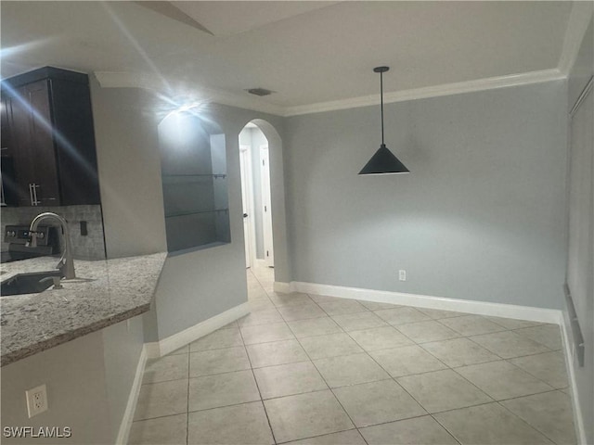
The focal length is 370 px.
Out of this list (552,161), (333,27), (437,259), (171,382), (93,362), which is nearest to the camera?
(93,362)

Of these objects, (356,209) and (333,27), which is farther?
(356,209)

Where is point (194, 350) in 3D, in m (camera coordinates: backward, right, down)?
(-3.43, -0.95, 1.18)

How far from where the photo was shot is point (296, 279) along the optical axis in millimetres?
5117

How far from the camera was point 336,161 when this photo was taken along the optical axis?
4609mm

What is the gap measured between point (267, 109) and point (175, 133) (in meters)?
1.22

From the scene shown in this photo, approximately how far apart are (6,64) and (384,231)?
3.81 metres

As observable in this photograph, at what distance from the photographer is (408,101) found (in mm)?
4098

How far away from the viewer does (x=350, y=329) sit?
381 cm

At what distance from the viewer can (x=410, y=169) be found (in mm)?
4188

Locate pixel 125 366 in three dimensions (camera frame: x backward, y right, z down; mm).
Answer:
(-2402, -1104, 931)

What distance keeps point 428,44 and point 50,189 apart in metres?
3.07

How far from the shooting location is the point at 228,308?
4098 mm

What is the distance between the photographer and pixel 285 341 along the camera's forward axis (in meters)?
3.59

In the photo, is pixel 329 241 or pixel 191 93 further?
pixel 329 241

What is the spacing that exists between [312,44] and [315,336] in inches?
103

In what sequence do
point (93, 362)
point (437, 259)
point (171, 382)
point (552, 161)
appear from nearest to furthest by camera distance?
point (93, 362) < point (171, 382) < point (552, 161) < point (437, 259)

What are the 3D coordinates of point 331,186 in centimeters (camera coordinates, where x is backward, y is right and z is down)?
(-468, 44, -45)

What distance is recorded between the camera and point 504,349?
3236mm

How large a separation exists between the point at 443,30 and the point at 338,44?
2.19ft

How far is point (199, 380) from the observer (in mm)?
2920

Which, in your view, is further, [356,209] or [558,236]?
[356,209]

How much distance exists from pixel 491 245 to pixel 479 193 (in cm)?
55
